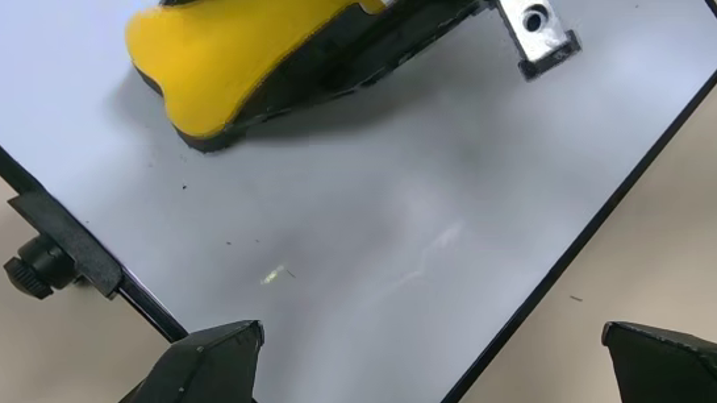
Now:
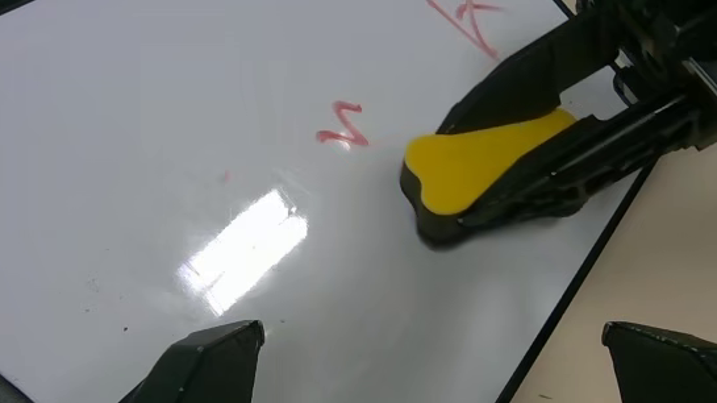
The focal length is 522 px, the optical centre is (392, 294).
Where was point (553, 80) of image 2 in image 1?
out of view
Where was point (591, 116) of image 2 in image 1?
moved
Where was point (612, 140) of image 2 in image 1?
moved
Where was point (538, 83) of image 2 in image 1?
out of view
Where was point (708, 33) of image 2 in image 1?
out of view
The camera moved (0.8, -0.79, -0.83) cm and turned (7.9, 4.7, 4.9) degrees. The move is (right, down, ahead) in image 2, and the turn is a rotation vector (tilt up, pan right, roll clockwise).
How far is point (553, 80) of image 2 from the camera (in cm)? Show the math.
Same point in image 1: out of view, so can't triangulate
Depth ~ 17.0 cm
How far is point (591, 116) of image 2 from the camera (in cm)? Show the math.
Same point in image 1: it moved, so can't triangulate
Depth ~ 15.2 cm
